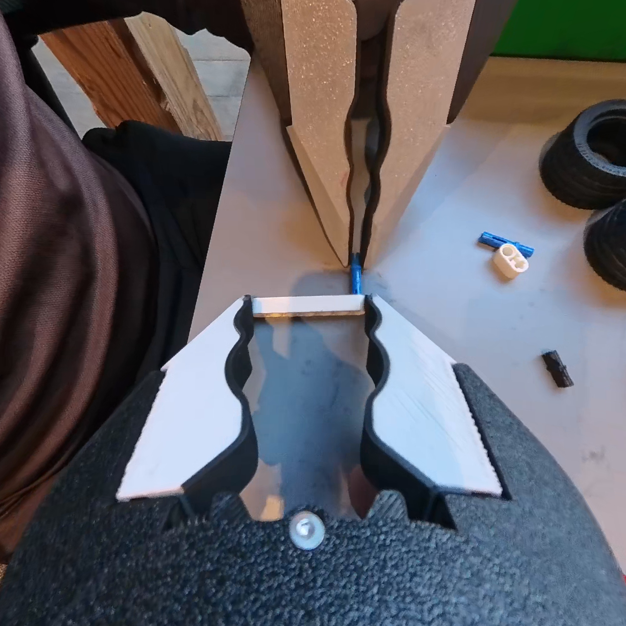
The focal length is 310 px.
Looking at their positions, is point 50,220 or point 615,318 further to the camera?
point 50,220

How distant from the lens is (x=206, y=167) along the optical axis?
324mm

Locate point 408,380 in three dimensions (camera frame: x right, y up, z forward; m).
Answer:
(0.027, -0.019, 0.088)

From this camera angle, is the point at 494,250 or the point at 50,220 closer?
the point at 494,250

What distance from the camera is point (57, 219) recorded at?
183 millimetres

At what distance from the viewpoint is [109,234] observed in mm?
216

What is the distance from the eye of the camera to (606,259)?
0.14 metres

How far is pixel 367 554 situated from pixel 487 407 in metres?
0.05

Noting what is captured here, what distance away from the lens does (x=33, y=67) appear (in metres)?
0.34

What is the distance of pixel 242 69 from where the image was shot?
1.15m

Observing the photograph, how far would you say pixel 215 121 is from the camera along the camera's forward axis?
0.92m

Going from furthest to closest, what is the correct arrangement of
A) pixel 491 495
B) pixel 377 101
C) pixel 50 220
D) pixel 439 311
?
pixel 50 220 → pixel 439 311 → pixel 377 101 → pixel 491 495

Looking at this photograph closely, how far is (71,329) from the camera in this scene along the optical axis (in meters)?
0.19

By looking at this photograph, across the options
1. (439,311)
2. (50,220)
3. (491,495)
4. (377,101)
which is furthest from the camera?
(50,220)

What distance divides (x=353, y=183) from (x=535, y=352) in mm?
123

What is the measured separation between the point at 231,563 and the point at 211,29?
300 mm

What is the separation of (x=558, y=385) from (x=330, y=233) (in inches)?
4.75

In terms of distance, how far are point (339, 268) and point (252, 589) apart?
5.33 inches

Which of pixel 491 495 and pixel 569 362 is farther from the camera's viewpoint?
pixel 569 362

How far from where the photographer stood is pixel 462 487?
61 mm

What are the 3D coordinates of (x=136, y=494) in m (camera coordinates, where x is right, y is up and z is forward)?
(-0.034, -0.035, 0.058)

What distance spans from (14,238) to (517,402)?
0.847 feet

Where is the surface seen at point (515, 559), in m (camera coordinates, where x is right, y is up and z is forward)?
(0.034, -0.041, 0.050)
